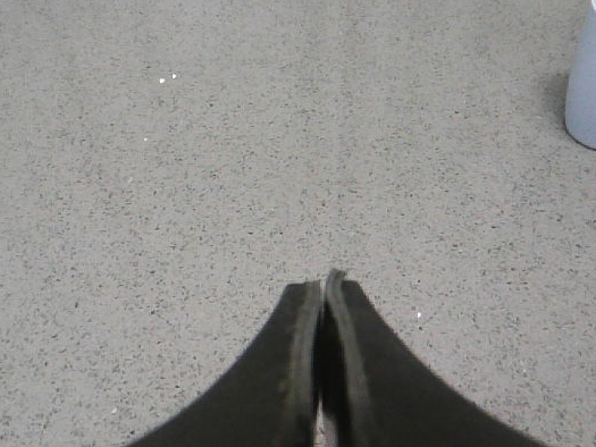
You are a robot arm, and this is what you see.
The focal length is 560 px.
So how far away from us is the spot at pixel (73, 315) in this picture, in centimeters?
35.2 centimeters.
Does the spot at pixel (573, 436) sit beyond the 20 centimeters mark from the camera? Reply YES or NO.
YES.
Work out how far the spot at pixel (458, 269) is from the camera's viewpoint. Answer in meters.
0.354 meters.
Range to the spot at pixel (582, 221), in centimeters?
37.1 centimeters.
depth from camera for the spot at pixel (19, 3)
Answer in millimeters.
589 millimeters.
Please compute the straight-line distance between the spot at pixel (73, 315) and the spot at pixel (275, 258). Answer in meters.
0.127 meters.
